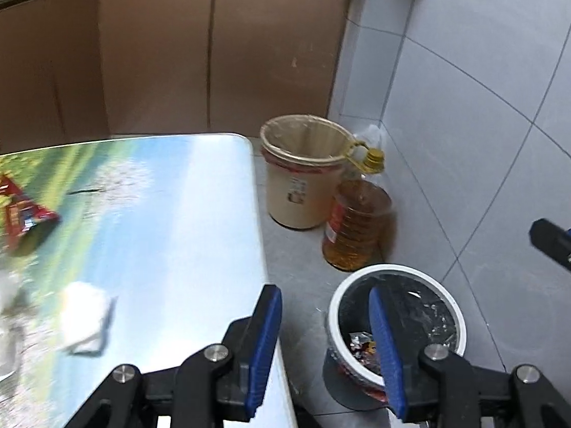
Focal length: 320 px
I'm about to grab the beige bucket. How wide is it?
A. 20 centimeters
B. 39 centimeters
A.

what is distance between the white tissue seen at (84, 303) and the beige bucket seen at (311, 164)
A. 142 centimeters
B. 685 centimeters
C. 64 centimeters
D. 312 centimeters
C.

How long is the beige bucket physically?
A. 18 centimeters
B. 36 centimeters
B.

